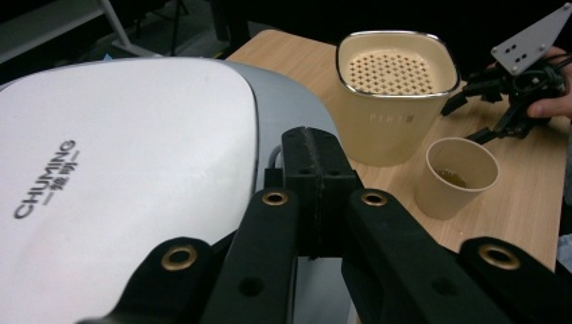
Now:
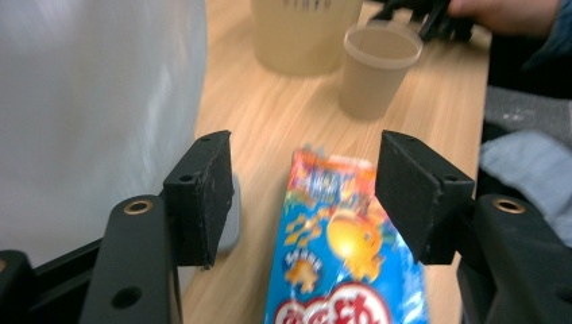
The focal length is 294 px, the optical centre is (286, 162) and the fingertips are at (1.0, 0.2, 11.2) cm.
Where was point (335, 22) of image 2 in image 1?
[412, 131]
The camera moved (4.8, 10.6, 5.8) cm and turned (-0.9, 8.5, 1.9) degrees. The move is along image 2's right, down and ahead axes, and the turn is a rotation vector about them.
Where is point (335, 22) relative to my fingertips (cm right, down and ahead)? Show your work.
In image 1: (412, 131)
Lens distortion: small
Corrected for the turn = (412, 131) rotated by (0.9, -8.5, -1.9) degrees = (362, 125)
Shift in y = 125 - 22 = 103 px
Pixels from centre = 125 - 162 = -37 px
Depth = (focal length * move down - pixels from centre * move ahead) / shift = (294 * 10.6 - (-37) * 5.8) / 103 = (3116.4 - (-214.6)) / 103 = 3331 / 103 = 32.3 cm
Right of the camera = (x - centre x) * depth / focal length = (335 - 286) * 32.3 / 294 = 5.4 cm
Down from the camera = (y - centre y) * depth / focal length = (22 - 162) * 32.3 / 294 = -15.4 cm
From the fingertips = (right, down, depth) - fingertips = (5.4, -15.4, 32.3) - (1.0, 0.2, 11.2) = (4.4, -15.6, 21.1) cm
Between the fingers? no
